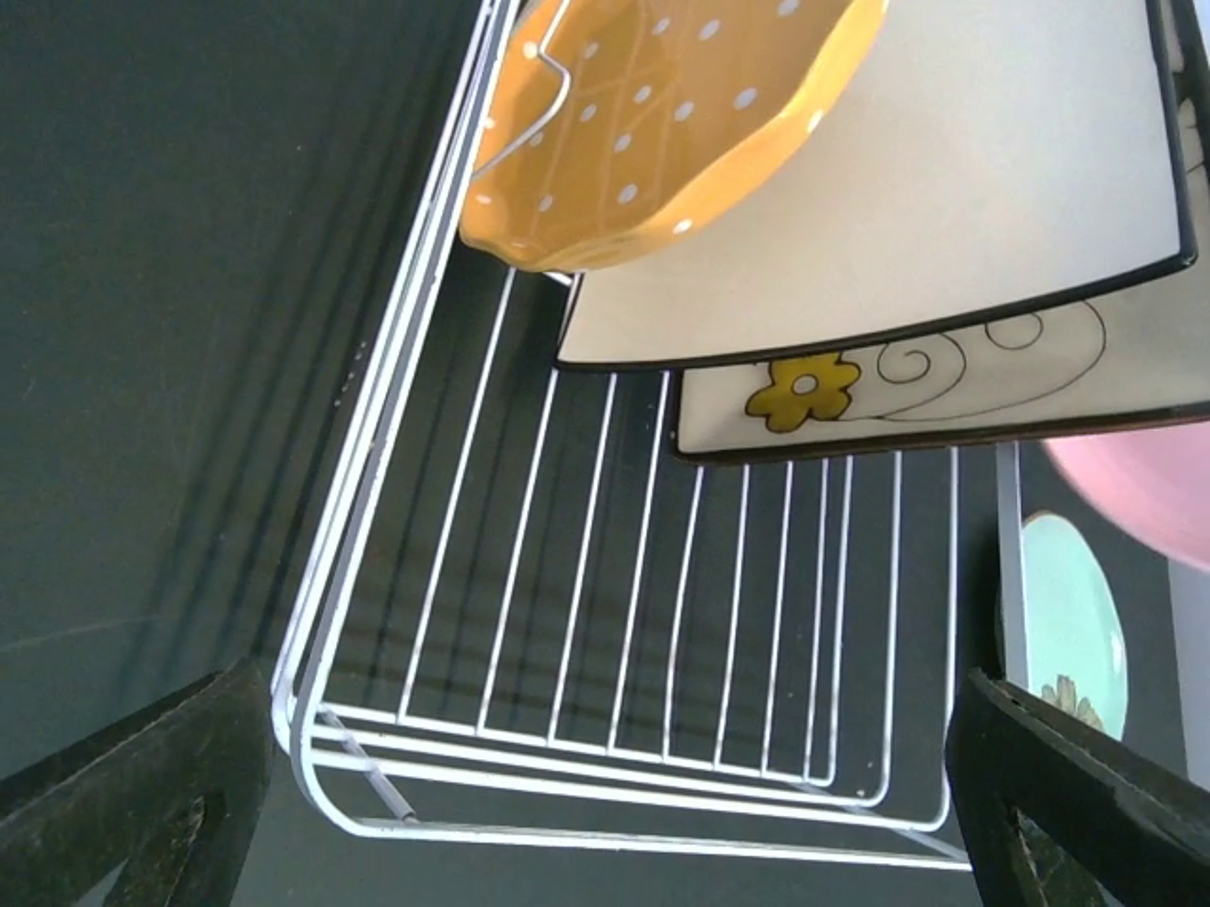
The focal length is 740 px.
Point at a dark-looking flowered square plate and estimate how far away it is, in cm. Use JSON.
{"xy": [1120, 359], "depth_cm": 25.6}
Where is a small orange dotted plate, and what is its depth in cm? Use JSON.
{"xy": [639, 114], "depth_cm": 27.0}
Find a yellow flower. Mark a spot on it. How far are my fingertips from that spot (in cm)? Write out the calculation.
Where the fingertips would meet: pixel (612, 714), depth ≈ 9.6 cm
Yellow flower: pixel (808, 388), depth ≈ 32.1 cm
Forward = object depth − fingertip depth = 32.1 − 9.6 = 22.5 cm
Right of the fingertips ≈ 8.6 cm
Down from the fingertips ≈ -6.3 cm
Distance = √(forward² + right² + down²) = √(22.5² + 8.6² + (-6.3)²) = 24.9 cm
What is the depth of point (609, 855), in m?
0.313
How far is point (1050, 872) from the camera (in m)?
0.079
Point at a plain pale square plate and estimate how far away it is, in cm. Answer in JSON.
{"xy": [989, 174], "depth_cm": 24.5}
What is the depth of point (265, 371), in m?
0.269
